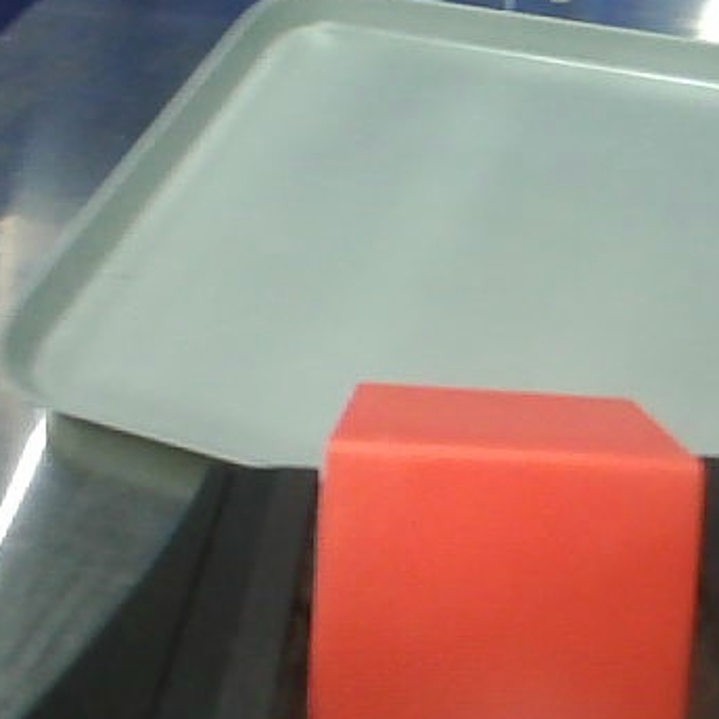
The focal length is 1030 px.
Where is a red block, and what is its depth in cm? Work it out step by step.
Pixel: (502, 592)
Edges: (314, 584), (698, 602)
Span in pixels = √((698 - 314)² + (602 - 584)²) = 384 px
Real span ≈ 3.4 cm
Distance from the camera = focal length × real span / span in pixels = 1030 × 3.4 / 384 = 9.1 cm
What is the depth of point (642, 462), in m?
0.092
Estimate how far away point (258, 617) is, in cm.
8.9
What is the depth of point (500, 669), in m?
0.092
